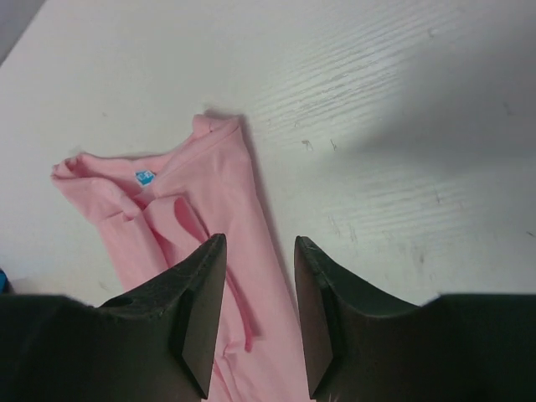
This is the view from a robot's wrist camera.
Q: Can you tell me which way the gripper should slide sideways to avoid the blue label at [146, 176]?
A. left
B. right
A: B
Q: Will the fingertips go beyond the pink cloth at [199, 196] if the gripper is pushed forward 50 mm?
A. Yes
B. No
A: B
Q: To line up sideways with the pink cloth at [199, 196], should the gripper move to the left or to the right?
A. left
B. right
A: A
